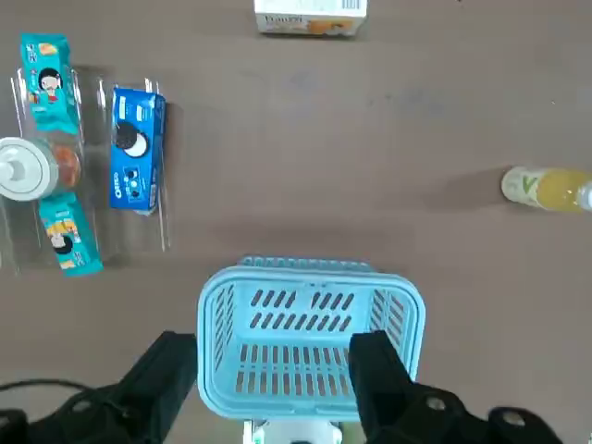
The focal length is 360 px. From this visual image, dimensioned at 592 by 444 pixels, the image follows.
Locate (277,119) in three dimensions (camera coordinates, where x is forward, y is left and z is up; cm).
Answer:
(61.2, 3.7, 18.2)

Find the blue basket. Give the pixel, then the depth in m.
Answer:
(310, 344), 0.701 m

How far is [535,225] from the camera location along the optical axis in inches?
26.72

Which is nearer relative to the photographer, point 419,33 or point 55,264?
point 419,33

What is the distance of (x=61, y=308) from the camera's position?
26.15 inches

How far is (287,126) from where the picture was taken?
24.21 inches

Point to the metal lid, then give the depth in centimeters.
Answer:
(27, 170), 44.1 centimeters

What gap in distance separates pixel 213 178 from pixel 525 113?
22.31 inches

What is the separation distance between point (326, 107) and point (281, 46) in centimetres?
12.2

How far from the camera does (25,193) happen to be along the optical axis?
450 mm

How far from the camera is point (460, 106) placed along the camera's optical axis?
2.044ft

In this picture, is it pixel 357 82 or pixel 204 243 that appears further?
pixel 204 243

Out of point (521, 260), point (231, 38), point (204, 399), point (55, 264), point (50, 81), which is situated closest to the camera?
point (50, 81)

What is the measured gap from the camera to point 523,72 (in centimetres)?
61.5

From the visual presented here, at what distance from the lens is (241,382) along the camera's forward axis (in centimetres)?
60.8

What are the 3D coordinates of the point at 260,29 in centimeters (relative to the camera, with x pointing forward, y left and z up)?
(56.2, 6.1, 31.1)

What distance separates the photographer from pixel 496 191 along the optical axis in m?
0.660

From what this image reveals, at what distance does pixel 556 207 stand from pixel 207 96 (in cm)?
58.1

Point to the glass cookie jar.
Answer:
(69, 168)

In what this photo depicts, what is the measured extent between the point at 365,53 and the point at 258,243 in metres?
0.377
